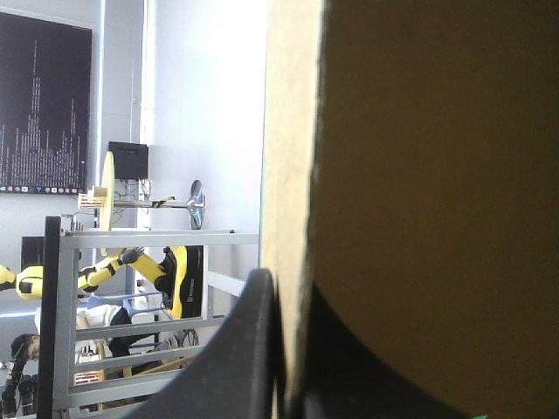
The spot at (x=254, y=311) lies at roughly 9.2 cm from the camera.
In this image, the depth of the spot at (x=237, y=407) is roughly 6.0 cm.
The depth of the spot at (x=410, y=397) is 6.2 cm.
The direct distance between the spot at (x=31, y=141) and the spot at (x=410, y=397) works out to 417.5 cm.
